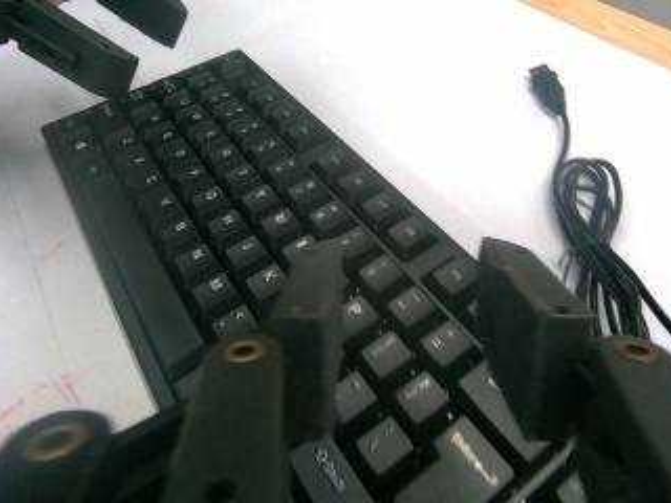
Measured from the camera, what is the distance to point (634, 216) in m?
0.22

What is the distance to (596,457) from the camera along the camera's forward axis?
65mm

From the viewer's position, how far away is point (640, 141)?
0.25m

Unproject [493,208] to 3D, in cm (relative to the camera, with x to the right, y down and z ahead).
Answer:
(8.0, -2.2, 22.5)

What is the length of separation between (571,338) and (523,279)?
1.4cm

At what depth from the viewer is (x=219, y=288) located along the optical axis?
182 mm

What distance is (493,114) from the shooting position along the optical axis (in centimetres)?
27.3

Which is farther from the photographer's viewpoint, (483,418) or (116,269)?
(116,269)

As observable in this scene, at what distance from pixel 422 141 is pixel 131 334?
179mm

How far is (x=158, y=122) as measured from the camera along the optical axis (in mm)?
255

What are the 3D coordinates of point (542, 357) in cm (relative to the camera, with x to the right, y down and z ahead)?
(3.3, 1.7, 7.1)

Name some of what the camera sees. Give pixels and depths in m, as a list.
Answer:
- keys [242, 189]: 0.217 m
- coil [588, 210]: 0.217 m

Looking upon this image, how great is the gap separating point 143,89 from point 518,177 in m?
0.22

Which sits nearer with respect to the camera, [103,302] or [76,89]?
[103,302]

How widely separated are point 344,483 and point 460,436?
3.7cm

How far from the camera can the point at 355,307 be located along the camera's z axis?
170 mm

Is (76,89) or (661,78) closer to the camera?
(661,78)

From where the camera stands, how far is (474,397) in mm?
144
